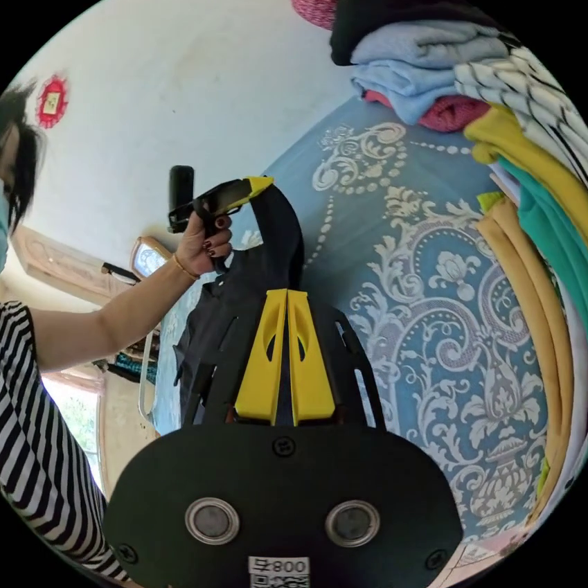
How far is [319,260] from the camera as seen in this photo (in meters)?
0.335

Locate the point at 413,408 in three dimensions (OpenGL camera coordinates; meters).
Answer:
(0.129, -0.121, -0.163)

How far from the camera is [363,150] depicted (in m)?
0.337

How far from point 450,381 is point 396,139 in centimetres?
41.6

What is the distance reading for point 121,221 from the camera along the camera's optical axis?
765 millimetres

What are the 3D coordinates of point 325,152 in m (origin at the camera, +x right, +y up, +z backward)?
(0.086, 0.376, -0.432)

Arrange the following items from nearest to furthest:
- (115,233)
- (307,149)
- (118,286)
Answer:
(307,149), (115,233), (118,286)

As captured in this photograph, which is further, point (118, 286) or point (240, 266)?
point (118, 286)

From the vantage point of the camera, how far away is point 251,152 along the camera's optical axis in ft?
2.027

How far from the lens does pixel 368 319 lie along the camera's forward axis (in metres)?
0.239

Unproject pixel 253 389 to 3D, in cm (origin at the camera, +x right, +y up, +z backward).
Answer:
(-1.4, -3.5, -6.4)

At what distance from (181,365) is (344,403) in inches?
30.08

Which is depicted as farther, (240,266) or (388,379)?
(240,266)

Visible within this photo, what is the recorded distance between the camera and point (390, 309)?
22.2 cm

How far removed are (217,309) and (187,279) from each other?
0.265 metres

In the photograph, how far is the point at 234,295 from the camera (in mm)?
497

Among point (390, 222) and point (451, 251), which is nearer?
point (451, 251)

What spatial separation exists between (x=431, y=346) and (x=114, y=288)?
7.651 feet

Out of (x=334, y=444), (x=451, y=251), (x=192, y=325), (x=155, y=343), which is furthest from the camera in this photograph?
(x=155, y=343)

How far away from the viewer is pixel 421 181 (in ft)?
0.753

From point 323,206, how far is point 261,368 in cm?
37.3

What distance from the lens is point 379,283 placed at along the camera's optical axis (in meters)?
0.243

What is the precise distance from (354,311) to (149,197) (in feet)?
3.305
